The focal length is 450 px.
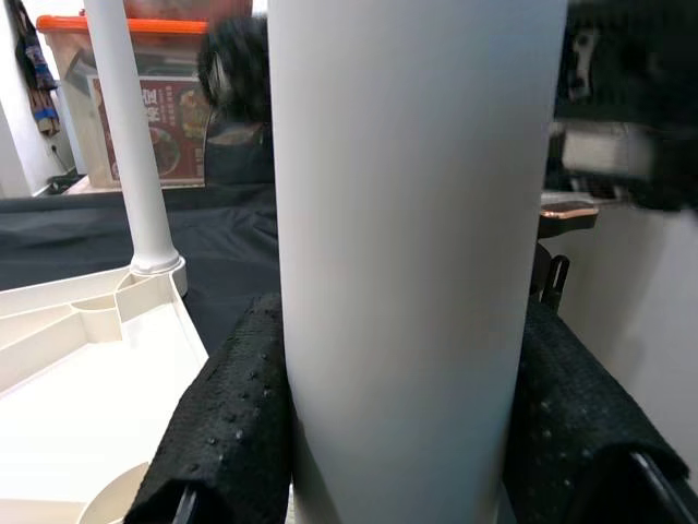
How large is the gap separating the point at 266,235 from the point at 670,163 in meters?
0.59

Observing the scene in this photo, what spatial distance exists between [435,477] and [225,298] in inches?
18.41

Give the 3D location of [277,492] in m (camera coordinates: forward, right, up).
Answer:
(0.064, -0.011, -0.033)

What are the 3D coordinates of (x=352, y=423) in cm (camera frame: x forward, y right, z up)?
(6.1, 0.0, -2.2)

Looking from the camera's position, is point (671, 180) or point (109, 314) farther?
point (109, 314)

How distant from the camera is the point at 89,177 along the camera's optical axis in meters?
0.84

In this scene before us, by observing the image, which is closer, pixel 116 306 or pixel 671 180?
pixel 671 180

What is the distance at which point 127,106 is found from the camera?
1.473ft

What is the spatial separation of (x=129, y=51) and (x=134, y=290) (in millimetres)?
240

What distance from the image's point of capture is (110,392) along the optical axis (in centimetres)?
34.8

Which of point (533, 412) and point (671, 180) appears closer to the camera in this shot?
point (533, 412)

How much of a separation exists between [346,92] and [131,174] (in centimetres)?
48.4

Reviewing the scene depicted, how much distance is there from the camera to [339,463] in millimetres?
65

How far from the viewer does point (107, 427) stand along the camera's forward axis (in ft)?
1.02

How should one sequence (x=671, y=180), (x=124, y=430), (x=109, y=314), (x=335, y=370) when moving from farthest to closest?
(x=109, y=314) → (x=124, y=430) → (x=671, y=180) → (x=335, y=370)

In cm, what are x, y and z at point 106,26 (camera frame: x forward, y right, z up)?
(42.1, -23.6, 22.6)

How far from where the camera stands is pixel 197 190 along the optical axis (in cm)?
81.5

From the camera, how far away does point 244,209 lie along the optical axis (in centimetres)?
73.5

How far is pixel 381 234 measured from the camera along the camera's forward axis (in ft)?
0.18

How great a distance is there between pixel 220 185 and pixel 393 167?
0.88 m

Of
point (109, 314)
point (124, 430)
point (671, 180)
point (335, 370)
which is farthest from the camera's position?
point (109, 314)

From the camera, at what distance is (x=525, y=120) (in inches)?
2.20
